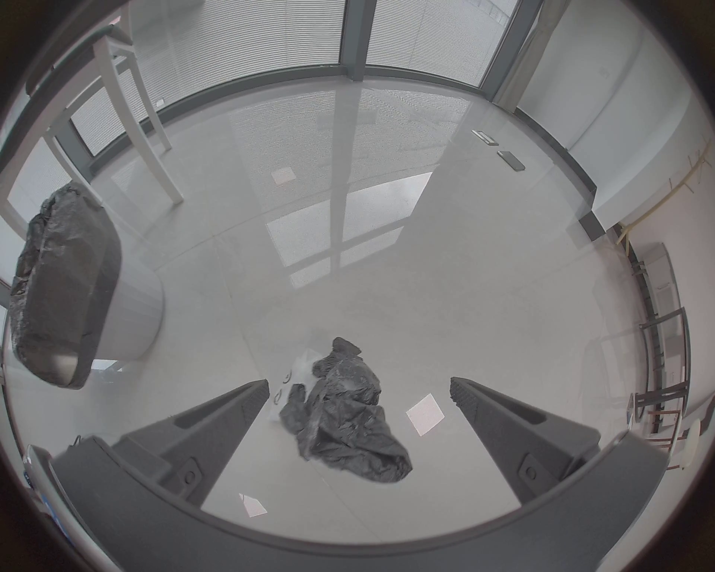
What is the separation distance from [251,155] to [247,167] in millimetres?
59

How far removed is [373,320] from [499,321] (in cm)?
25.8

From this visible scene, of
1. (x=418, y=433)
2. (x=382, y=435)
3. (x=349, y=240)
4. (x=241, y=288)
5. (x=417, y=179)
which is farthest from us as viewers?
(x=417, y=179)

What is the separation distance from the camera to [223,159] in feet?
1.33

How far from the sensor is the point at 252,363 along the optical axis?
0.25 meters

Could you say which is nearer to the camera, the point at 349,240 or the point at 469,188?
the point at 349,240

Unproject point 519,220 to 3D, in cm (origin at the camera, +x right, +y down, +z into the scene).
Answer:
(49.1, -20.0, 45.4)

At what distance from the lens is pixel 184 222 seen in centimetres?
32.4

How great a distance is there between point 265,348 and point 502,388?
418 mm

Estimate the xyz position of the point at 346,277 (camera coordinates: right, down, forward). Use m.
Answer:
(-0.018, -0.016, 0.321)

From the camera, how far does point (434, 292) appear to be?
0.33 metres

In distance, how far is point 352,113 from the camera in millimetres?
560

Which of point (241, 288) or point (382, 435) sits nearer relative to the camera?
point (382, 435)

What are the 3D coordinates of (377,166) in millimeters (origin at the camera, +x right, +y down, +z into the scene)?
(53, -307, 442)

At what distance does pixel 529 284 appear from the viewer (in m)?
0.37

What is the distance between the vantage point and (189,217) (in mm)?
330

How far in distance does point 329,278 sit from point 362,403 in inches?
8.33

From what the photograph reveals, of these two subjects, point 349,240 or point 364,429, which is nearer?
point 364,429

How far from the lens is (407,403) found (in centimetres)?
25.8

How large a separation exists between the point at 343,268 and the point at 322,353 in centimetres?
14.3

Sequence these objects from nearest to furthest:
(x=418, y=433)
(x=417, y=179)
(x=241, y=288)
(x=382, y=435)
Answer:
1. (x=382, y=435)
2. (x=418, y=433)
3. (x=241, y=288)
4. (x=417, y=179)

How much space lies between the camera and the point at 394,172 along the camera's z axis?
1.442 ft

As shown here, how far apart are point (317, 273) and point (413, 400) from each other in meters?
0.25
